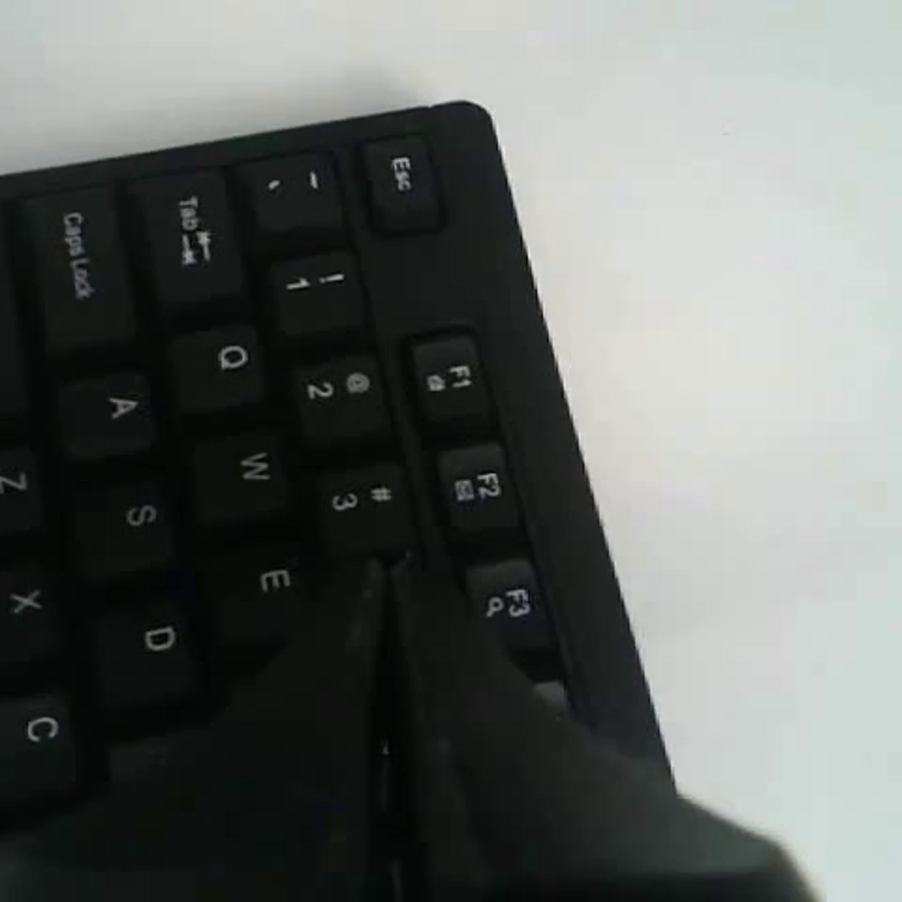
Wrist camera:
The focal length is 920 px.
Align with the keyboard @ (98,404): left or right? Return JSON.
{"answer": "left"}
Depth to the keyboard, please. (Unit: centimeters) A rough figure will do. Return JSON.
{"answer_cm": 15}
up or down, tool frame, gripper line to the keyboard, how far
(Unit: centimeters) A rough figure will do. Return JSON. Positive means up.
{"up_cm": 2}
